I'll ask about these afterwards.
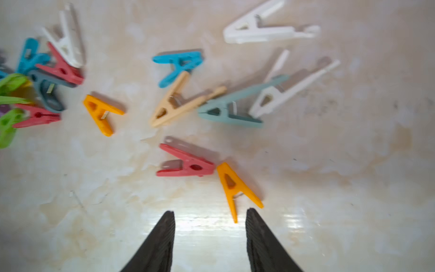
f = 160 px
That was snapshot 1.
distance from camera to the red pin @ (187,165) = 15.0 centimeters
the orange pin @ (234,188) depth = 14.8 centimeters
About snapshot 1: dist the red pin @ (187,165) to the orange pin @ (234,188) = 4.8 centimeters
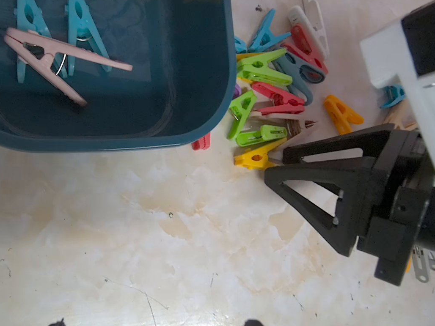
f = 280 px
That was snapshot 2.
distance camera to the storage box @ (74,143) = 12.4 centimeters
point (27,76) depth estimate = 16.7 centimeters
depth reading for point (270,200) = 27.4 centimeters
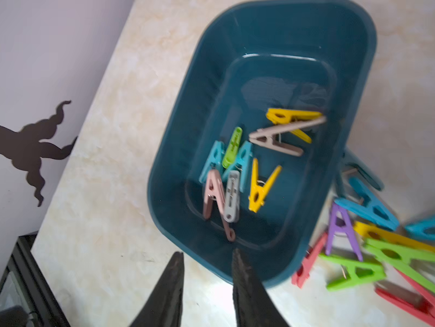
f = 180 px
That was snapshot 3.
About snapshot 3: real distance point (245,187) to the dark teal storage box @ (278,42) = 16.4 centimeters
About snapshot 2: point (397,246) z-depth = 19.5 centimeters
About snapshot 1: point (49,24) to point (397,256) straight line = 42.3 centimeters
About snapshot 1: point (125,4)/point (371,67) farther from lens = point (125,4)
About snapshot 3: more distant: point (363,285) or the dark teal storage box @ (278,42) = the dark teal storage box @ (278,42)
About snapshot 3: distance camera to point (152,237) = 27.0 centimeters
